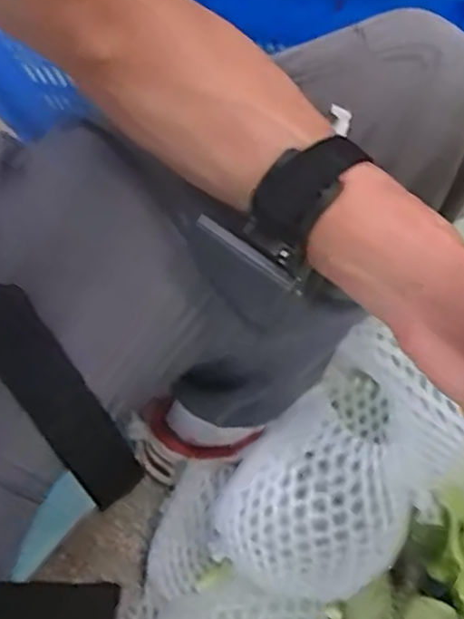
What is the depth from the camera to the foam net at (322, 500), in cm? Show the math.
Edge pixels: (377, 443), (255, 583)
Real size across the line of sight ≈ 13.8 cm
Size in pixels = √((377 − 255)² + (583 − 443)²) = 186 px
Focal length ≈ 700 px
Distance = focal length × real size ÷ size in pixels = 700 × 13.8 ÷ 186 = 51.9 cm
